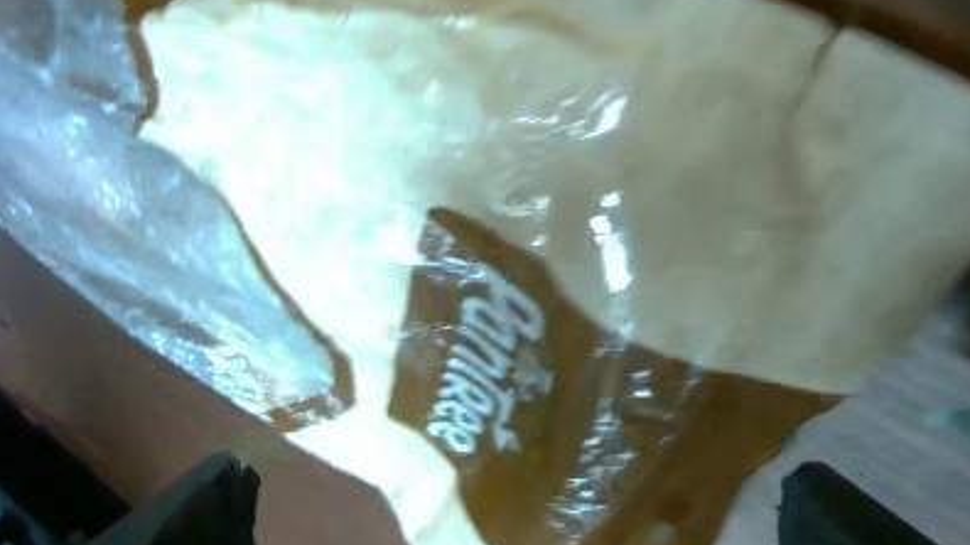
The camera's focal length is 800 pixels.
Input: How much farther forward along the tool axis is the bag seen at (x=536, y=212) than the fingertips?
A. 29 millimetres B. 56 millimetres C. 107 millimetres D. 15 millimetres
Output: D
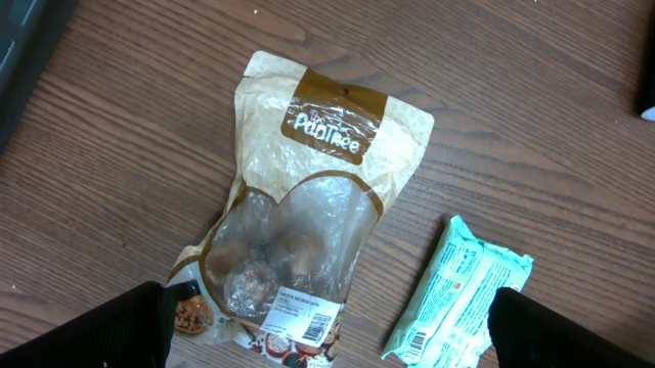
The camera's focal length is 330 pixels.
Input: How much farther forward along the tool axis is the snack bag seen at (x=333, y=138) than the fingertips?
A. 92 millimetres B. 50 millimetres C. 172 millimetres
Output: C
